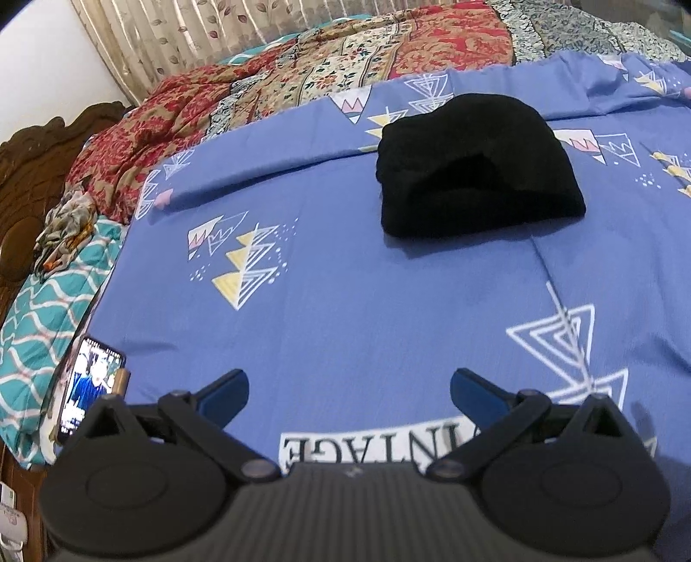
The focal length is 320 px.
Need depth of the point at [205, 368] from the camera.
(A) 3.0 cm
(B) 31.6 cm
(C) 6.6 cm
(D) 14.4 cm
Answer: B
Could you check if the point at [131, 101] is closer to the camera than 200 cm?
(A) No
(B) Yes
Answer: B
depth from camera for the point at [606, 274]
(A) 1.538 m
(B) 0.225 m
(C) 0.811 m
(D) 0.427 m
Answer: B
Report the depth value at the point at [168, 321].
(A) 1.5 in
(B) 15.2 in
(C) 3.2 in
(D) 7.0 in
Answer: B
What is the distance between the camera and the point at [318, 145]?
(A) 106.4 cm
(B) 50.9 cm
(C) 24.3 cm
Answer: B
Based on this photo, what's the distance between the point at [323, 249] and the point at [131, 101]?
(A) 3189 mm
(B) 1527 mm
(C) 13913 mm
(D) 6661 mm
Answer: B
